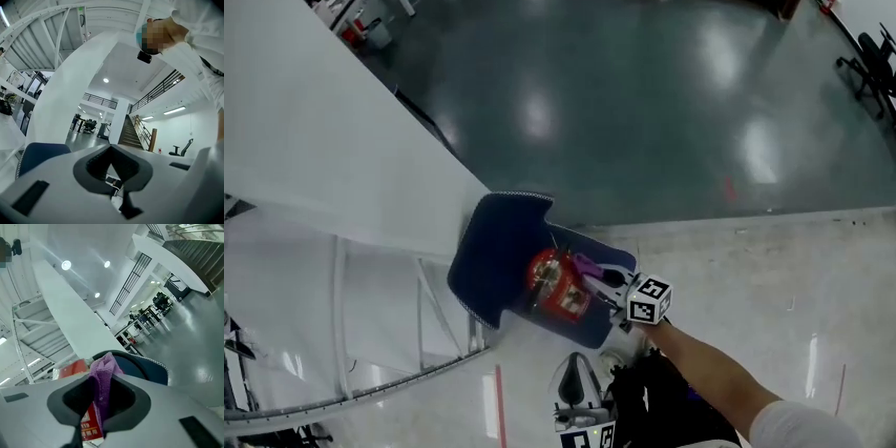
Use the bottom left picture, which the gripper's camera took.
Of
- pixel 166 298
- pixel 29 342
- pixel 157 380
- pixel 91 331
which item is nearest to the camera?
pixel 157 380

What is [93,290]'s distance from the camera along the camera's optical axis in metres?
5.66

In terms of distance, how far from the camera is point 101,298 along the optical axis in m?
6.99

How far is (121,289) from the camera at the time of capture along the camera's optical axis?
5.76m

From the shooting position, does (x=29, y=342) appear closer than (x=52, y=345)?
Yes

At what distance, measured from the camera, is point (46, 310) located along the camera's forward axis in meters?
0.90

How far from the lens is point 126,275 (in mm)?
4830

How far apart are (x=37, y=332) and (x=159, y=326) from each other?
3089 mm

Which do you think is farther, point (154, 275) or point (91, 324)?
point (154, 275)

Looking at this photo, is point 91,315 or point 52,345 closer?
point 91,315

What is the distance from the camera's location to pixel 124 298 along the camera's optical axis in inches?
238.57

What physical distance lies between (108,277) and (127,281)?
1.62 meters

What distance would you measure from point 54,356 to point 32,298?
122.3cm

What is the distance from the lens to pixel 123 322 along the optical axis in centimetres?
749.5

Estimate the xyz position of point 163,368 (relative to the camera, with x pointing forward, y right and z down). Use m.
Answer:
(0.287, 0.209, 0.132)

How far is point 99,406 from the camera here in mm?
80

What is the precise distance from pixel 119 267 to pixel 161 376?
6.88m

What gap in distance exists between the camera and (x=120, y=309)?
6.87 metres

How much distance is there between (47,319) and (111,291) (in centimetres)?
663.3

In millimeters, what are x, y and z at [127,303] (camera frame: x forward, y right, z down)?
(6107, 1324, -2580)

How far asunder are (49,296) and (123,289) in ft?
20.71

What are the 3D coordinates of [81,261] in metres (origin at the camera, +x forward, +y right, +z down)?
(3.102, -1.544, -4.081)

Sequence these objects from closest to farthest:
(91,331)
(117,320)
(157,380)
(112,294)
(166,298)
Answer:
(157,380) → (91,331) → (166,298) → (112,294) → (117,320)
